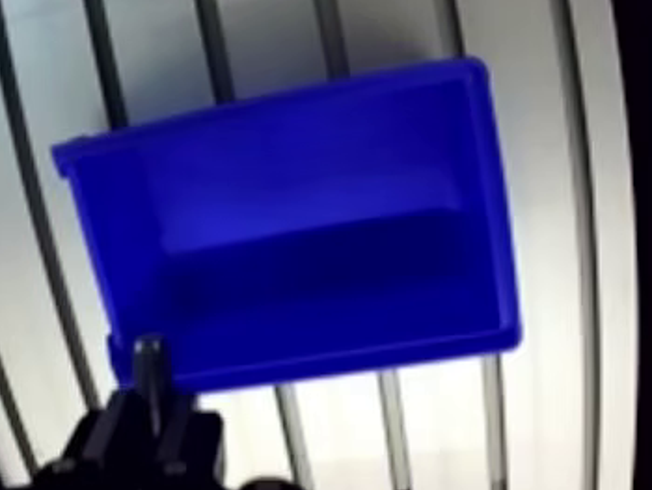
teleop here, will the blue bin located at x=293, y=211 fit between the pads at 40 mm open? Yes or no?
no
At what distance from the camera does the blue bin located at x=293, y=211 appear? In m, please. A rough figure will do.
0.31 m
